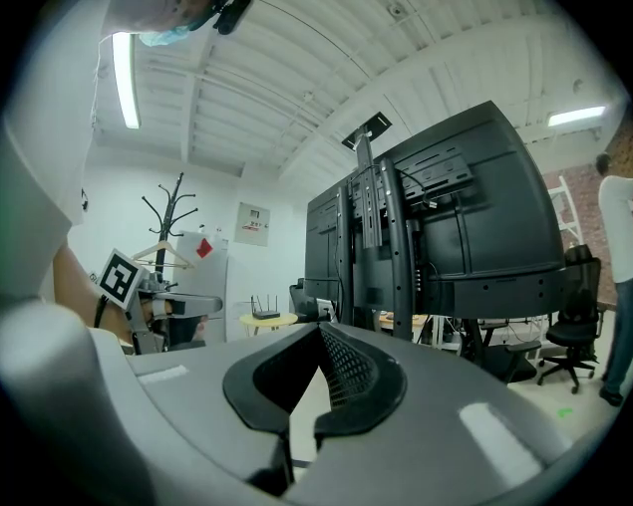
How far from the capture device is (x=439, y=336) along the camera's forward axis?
1.394 m

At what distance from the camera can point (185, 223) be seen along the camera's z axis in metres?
1.612

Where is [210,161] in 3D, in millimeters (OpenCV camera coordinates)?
(-1693, -1458, 1915)

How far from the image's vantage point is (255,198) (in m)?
2.145

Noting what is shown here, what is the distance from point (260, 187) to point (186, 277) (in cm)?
168.4

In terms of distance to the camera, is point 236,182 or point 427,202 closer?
point 427,202

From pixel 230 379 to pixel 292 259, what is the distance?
2.398 m

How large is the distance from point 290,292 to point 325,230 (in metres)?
1.780

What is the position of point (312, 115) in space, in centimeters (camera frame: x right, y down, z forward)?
(-4.8, -160.0, 138.9)

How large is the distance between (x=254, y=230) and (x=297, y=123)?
1.542m

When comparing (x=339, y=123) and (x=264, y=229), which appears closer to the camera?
(x=339, y=123)

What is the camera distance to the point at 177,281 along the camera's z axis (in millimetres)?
1114

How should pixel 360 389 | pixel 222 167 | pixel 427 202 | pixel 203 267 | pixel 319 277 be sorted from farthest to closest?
pixel 222 167 → pixel 203 267 → pixel 319 277 → pixel 427 202 → pixel 360 389

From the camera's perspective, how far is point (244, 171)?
2.095m

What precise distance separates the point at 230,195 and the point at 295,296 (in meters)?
1.841

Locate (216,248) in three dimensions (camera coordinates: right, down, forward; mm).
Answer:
(-1041, -45, 1418)

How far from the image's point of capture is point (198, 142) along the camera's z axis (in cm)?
158.2

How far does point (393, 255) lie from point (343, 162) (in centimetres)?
233.7

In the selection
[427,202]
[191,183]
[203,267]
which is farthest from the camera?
[191,183]

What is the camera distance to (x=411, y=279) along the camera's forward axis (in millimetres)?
345

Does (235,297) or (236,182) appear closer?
(235,297)

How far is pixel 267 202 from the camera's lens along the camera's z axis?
225.3 cm

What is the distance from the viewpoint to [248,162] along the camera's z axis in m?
2.156
